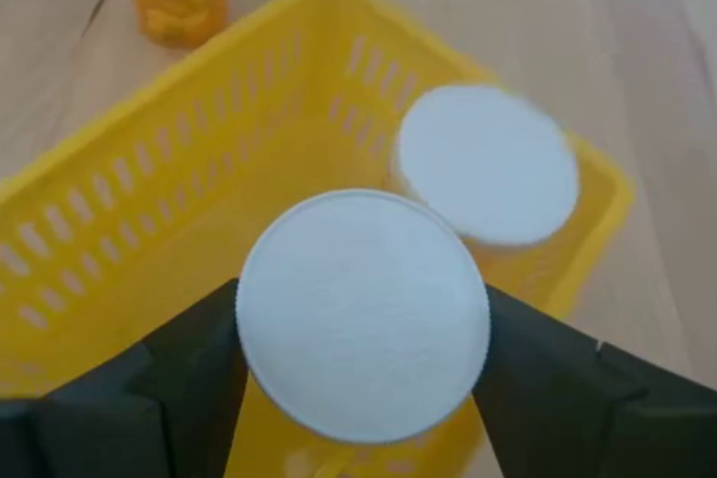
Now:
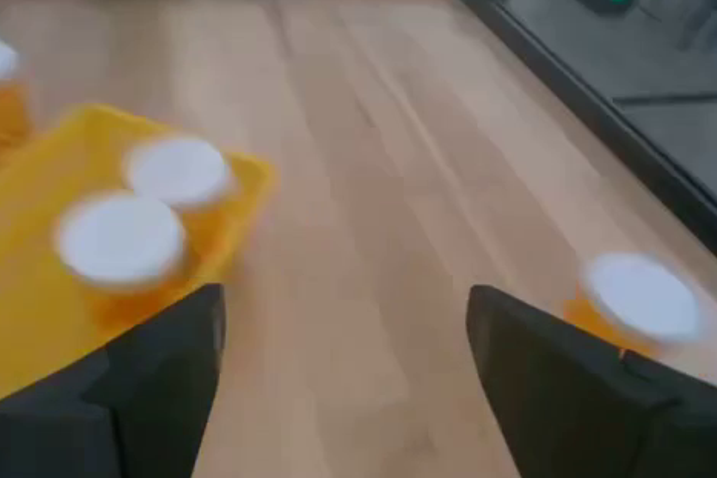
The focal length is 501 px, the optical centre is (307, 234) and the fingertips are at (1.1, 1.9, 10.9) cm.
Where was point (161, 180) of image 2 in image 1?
[450, 172]
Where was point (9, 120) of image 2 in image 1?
out of view
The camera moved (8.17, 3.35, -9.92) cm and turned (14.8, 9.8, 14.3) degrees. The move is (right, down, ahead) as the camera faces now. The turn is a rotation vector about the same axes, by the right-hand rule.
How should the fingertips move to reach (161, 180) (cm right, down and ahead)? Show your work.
Match in image 1: (450, 172)
Lens distortion: small
With the camera's turn undone = (450, 172) rotated by (-14.8, -9.8, -14.3) degrees = (358, 279)
Parallax in x = 358 - 161 = 197 px
Pixels from centre = 358 - 307 = 51 px
Depth = (focal length * move right - pixels from centre * move ahead) / parallax = (501 * 8.17 - 51 * (-9.92)) / 197 = (4093.17 - (-505.92)) / 197 = 4599.09 / 197 = 23.3 cm
Right of the camera = (x - centre x) * depth / focal length = (161 - 307) * 23.3 / 501 = -6.8 cm
Down from the camera = (y - centre y) * depth / focal length = (180 - 234) * 23.3 / 501 = -2.5 cm
Offset = (right, down, depth) - fingertips = (-6.8, -2.5, 23.3) - (1.1, 1.9, 10.9) = (-7.9, -4.4, 12.4) cm
Between the fingers? no
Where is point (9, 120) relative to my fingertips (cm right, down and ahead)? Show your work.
Match in image 1: out of view, so can't triangulate
Depth ≈ 28.7 cm
Right of the camera = (x - centre x) * depth / focal length = (9 - 307) * 28.7 / 501 = -17.1 cm
Down from the camera = (y - centre y) * depth / focal length = (120 - 234) * 28.7 / 501 = -6.5 cm
Offset = (right, down, depth) - fingertips = (-17.1, -6.5, 28.7) - (1.1, 1.9, 10.9) = (-18.2, -8.4, 17.8) cm
Between the fingers? no
